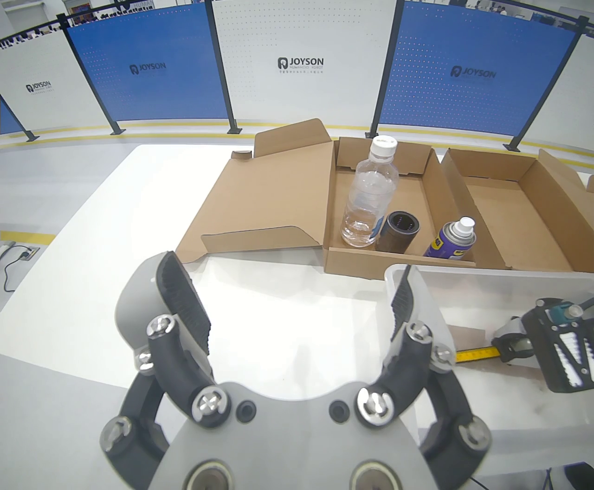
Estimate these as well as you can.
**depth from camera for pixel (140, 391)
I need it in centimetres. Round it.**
8 cm.

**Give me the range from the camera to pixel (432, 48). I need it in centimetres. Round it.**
166 cm.

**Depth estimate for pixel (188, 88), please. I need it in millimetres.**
2165 mm.

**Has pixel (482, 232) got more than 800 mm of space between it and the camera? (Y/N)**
N.

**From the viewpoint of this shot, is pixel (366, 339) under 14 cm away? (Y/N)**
N.

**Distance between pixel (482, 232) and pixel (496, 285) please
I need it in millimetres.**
113 mm.

